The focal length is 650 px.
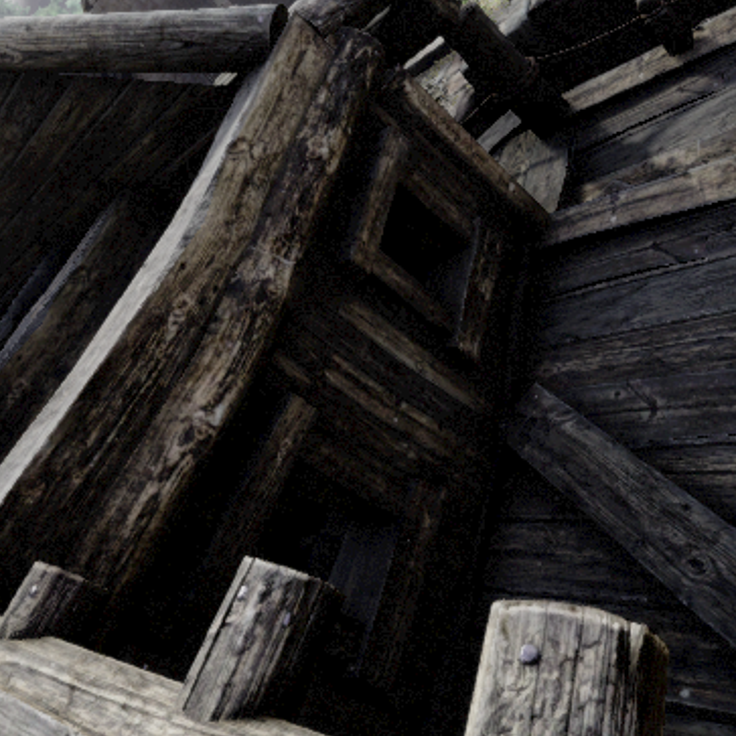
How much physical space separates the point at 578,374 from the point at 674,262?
1104 millimetres

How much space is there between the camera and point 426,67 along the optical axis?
14.9 meters

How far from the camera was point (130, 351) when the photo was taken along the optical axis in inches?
126

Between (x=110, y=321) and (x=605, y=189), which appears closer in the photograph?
(x=110, y=321)

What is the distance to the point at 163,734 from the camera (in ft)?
4.92

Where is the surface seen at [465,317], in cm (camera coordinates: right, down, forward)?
(70, -38, 508)

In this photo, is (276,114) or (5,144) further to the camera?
(5,144)

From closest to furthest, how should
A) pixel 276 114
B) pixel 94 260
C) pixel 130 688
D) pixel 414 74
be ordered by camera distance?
pixel 130 688 < pixel 276 114 < pixel 94 260 < pixel 414 74

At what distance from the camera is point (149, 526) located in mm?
3010

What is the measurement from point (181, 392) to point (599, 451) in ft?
9.18

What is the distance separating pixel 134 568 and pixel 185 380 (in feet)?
3.28

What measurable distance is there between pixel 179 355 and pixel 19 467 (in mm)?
997

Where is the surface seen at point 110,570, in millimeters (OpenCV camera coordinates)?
(-1194, 934, 2837)

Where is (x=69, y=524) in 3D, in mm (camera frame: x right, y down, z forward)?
(-1388, 723, 2829)

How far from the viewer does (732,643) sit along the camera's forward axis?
347 centimetres

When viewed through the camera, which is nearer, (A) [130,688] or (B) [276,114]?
(A) [130,688]

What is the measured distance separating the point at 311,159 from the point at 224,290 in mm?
1223

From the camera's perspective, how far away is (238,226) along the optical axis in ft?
12.7

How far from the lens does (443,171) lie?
5.53 m

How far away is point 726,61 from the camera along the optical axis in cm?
656

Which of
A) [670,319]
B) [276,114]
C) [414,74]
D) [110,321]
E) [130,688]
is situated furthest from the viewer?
[414,74]

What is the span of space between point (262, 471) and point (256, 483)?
0.26ft

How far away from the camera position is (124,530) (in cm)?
293
